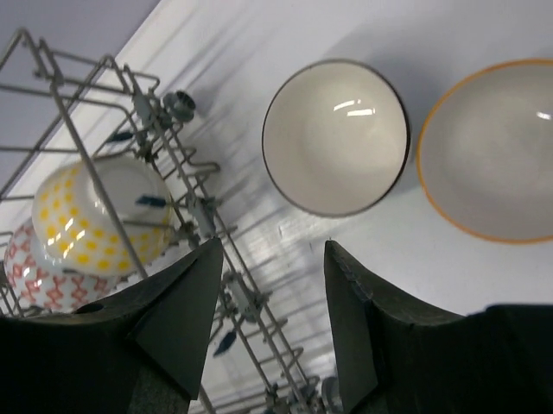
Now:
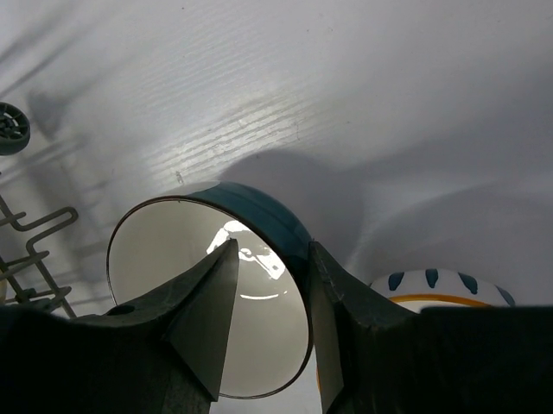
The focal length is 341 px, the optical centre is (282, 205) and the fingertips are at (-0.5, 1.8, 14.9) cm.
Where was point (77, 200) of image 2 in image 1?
[220, 156]
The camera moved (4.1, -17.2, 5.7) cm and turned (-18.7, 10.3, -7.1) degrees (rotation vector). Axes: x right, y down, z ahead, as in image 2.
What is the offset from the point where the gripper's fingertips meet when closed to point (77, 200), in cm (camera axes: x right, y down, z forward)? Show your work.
In image 1: (220, 156)
Lens distortion: small
Corrected for the turn = (220, 156) rotated by (18.7, -10.3, 7.1) degrees = (157, 13)
Parallax in y = 13 − 200 = -187 px
Pixels from centre = 13 − 205 = -192 px
Depth = (focal length × move down − pixels from centre × move ahead) ÷ parallax = (341 × (-17.2) − (-192) × 5.7) ÷ (-187) = (-5865.2 − (-1094.4)) ÷ (-187) = -4770.8 ÷ (-187) = 25.5 cm
Right of the camera ≈ -15.5 cm
Down from the camera ≈ -0.3 cm
From the fingertips = (right, down, depth) − fingertips = (-15.5, -0.3, 25.5) − (-0.5, 1.8, 14.9) = (-15.0, -2.1, 10.6) cm
Between the fingers? no
